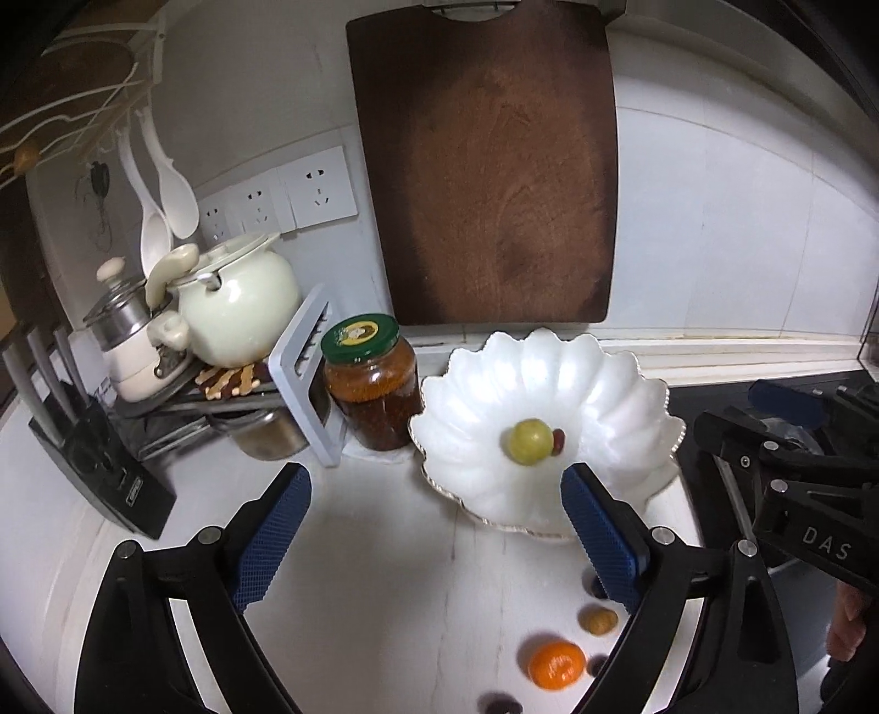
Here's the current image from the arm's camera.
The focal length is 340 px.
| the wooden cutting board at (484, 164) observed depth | 29.3cm |
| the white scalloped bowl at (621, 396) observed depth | 37.1cm |
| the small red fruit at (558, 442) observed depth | 34.3cm |
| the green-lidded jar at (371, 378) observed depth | 32.6cm |
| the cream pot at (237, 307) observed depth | 30.0cm |
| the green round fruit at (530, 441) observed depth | 32.4cm |
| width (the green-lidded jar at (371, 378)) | 9.5cm |
